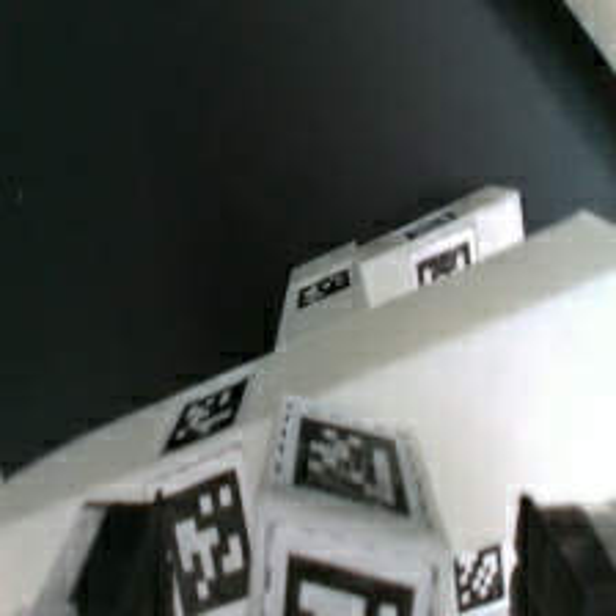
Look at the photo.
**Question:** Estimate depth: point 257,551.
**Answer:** That's 2.7 inches.

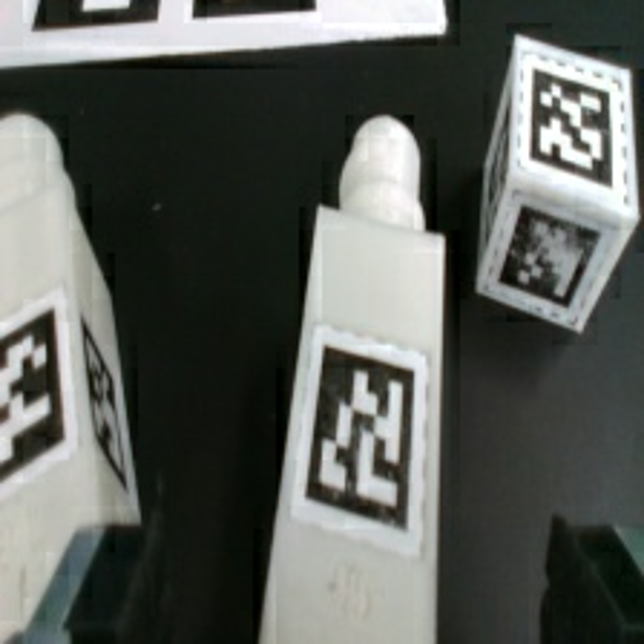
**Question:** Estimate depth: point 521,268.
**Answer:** That's 5.1 inches.

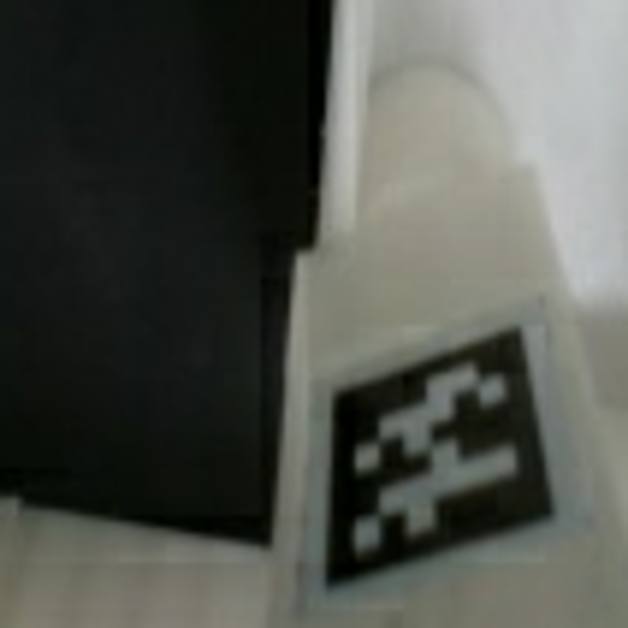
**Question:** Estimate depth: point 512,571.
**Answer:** That's 3.1 inches.

